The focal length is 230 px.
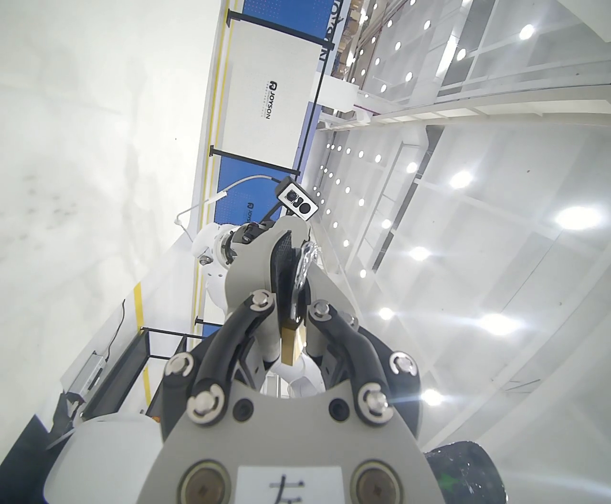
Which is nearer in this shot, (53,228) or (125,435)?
(53,228)

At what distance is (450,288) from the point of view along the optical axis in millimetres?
3853

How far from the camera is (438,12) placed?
3616mm

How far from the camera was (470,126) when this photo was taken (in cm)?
358.6

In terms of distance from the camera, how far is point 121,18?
221 mm

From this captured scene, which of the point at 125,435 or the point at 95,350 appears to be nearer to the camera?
the point at 125,435

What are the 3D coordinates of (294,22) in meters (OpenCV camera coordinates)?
(-0.030, -2.406, 2.259)

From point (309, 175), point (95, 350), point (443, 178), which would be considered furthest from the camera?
point (309, 175)

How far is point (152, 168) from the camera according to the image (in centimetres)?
40.2

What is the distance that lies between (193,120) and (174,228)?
0.27m

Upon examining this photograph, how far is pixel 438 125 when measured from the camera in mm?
4057

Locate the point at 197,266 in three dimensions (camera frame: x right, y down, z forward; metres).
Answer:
(-1.578, 0.227, 3.615)

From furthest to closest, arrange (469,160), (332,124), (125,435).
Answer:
(332,124) > (469,160) > (125,435)

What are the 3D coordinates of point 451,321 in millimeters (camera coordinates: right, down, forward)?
(2641, 1197, 3800)

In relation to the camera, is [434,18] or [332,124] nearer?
[434,18]

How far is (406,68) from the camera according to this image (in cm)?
437.3

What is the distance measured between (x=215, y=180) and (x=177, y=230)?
8.766 feet

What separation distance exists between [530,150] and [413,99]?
2.07m

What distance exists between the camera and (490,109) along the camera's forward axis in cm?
309.6

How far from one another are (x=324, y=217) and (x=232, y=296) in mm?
7315

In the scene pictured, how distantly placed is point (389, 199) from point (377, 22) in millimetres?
4229

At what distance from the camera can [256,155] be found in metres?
2.89

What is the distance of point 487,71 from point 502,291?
3296 mm
